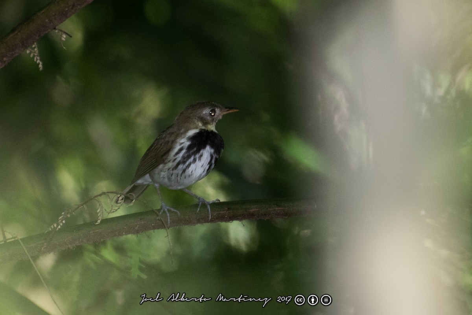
From where the picture was taken, the perched bird @ (181, 154) is about 0.692 metres away.
